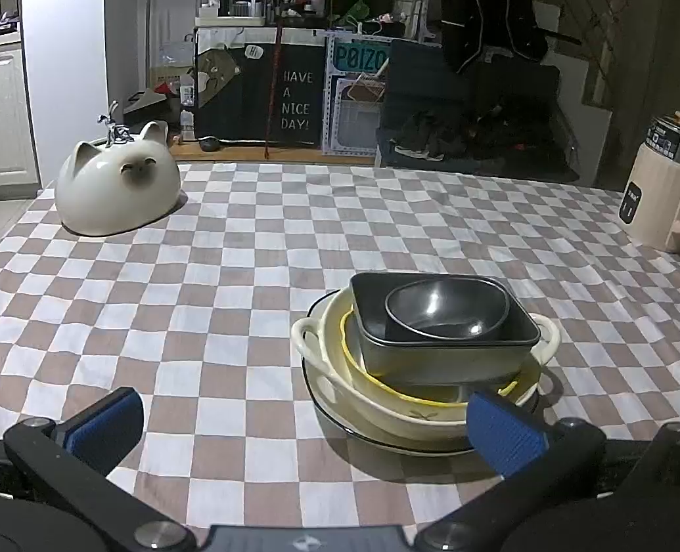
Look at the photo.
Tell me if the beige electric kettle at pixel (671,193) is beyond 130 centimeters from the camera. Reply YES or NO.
NO
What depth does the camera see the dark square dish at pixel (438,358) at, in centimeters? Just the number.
32.7
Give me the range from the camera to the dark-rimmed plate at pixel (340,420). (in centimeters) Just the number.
34.0
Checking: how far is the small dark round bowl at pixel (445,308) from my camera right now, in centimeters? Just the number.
40.2
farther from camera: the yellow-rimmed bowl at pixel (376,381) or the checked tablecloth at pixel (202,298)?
checked tablecloth
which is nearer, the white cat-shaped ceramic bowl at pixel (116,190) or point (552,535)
point (552,535)
